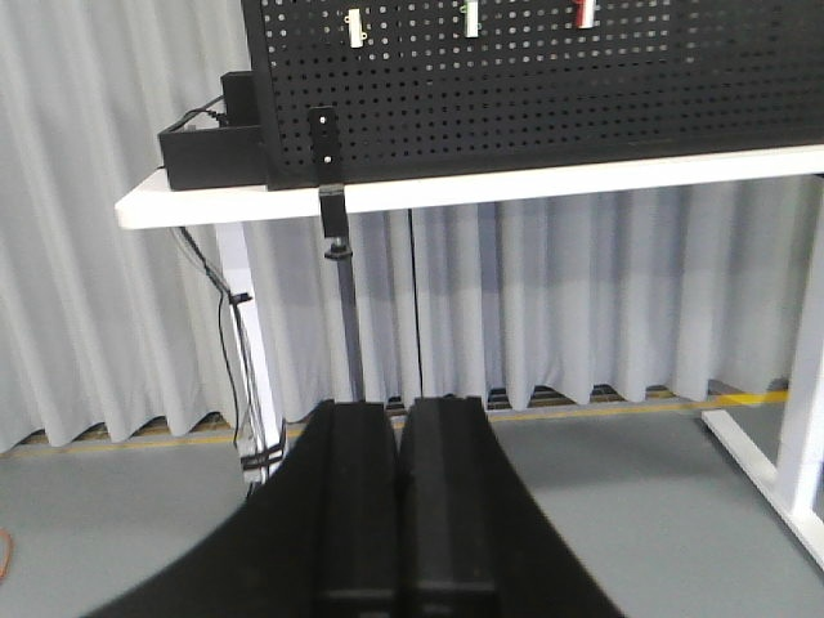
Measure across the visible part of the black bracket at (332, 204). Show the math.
Real size ≈ 18.2 cm
Edge pixels: (321, 108), (339, 260)
Apparent size = √((339 - 321)² + (260 - 108)²) = 153 px
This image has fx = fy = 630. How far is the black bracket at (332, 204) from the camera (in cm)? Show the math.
Depth = focal length · real size / apparent size = 630 · 18.2 / 153 = 74.9 cm
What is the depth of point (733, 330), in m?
1.708
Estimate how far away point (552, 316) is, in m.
1.669
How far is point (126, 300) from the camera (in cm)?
163.9
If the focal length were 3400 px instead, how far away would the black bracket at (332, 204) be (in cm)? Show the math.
Depth = focal length · real size / apparent size = 3400 · 18.2 / 153 = 404.4 cm
